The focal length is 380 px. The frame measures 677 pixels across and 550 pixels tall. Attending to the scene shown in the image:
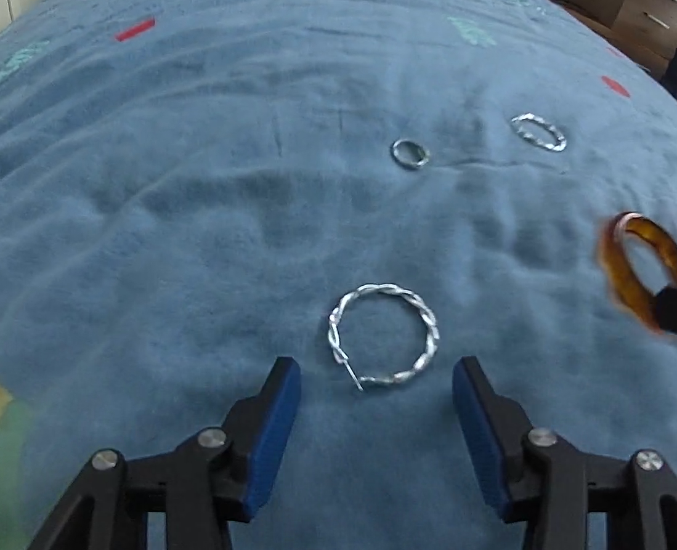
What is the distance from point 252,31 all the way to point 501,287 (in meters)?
0.28

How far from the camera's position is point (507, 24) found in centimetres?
39.7

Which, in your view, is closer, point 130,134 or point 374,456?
point 374,456

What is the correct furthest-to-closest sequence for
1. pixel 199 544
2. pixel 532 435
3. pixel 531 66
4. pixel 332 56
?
pixel 531 66 → pixel 332 56 → pixel 532 435 → pixel 199 544

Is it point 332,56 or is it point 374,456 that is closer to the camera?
point 374,456

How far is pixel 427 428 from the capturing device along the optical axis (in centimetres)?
11.9

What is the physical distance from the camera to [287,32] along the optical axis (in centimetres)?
26.2

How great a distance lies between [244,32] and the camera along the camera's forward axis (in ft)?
0.85

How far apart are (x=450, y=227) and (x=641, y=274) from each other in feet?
0.38

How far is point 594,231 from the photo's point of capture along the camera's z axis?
0.555 ft

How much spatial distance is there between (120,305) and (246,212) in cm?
6.6

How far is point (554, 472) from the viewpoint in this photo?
5.9cm

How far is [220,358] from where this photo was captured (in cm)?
12.6

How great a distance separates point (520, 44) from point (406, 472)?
450mm

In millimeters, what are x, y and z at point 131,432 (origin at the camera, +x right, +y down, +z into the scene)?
(-72, 53, 108)

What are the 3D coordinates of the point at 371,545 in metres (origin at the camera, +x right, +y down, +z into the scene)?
(0.008, 0.086, 0.097)

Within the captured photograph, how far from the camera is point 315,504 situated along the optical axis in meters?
0.10
